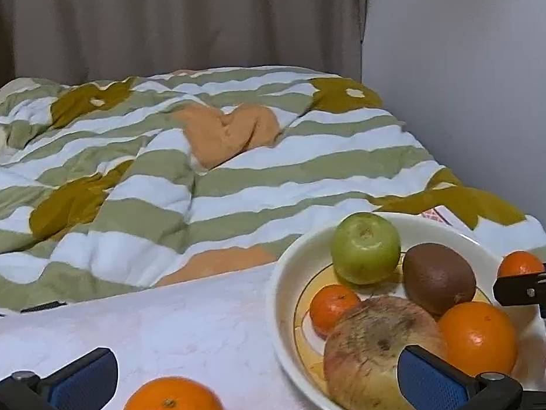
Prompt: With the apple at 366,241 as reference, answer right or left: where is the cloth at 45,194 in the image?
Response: left

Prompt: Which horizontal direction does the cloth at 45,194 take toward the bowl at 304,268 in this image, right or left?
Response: right

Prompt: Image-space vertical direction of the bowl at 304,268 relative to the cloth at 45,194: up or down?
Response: down

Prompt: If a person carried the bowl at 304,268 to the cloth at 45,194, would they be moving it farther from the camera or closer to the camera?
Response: farther

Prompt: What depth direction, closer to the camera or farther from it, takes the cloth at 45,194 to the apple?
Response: closer

